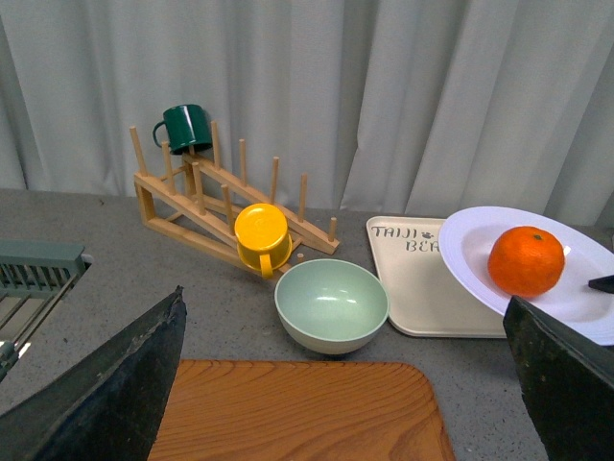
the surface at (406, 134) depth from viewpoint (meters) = 0.667
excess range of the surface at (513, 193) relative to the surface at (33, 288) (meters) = 0.107
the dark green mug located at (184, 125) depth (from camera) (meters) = 0.633
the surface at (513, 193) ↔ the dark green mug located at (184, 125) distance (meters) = 0.602
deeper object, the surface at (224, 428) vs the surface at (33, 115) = surface at (33, 115)
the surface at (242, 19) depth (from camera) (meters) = 0.580
